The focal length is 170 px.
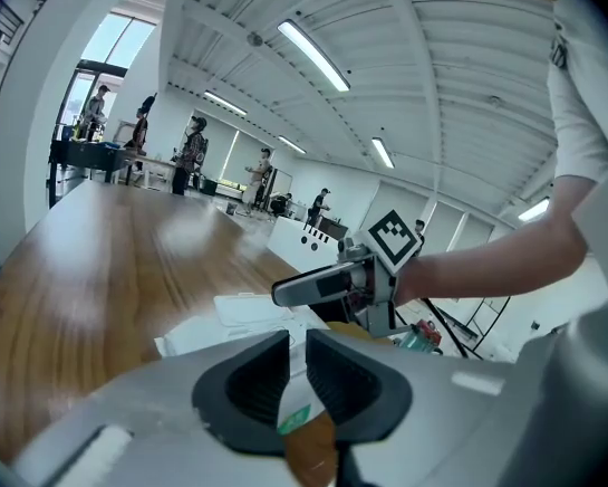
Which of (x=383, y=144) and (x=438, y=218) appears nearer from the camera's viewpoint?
(x=383, y=144)

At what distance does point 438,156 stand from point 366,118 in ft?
4.918

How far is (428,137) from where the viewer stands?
7.750 ft

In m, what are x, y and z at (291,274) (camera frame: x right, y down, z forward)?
(-0.032, 0.081, 0.438)

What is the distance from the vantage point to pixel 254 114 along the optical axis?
12.601 ft

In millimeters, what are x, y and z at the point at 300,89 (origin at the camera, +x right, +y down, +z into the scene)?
(-13, -2509, 2199)

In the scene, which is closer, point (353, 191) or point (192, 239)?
point (192, 239)

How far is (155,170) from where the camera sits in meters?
3.618

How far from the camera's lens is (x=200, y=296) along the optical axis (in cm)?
21.9

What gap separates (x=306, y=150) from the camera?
486.5cm

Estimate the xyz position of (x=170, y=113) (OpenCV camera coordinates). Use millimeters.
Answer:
(-3664, -3684, 3184)

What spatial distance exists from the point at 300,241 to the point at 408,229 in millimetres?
2194

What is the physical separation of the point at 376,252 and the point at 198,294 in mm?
253

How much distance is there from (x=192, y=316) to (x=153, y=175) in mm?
5788

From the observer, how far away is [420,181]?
389.3 cm

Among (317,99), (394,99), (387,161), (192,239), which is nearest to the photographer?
(192,239)

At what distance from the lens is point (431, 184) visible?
3.738 m

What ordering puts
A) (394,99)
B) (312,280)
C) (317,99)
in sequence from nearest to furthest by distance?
(312,280), (394,99), (317,99)

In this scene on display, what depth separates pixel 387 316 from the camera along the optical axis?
19.1 centimetres

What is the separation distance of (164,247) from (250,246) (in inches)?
9.70

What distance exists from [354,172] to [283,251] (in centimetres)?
364.3

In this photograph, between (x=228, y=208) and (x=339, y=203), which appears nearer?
(x=228, y=208)

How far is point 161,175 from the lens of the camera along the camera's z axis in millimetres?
3778
